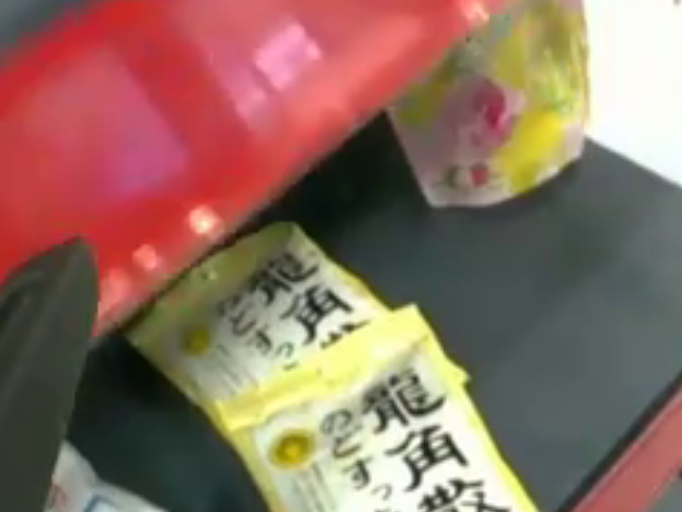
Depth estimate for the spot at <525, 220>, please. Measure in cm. 64.2 cm
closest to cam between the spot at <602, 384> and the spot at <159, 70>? the spot at <159, 70>
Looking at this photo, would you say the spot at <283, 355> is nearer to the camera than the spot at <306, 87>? no
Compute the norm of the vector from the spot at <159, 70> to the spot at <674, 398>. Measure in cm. 45.6 cm
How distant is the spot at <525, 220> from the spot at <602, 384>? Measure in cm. 13.8 cm
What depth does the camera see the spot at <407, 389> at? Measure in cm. 54.8 cm
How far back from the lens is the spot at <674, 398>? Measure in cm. 53.6 cm
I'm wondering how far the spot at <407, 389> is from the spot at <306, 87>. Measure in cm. 39.8 cm
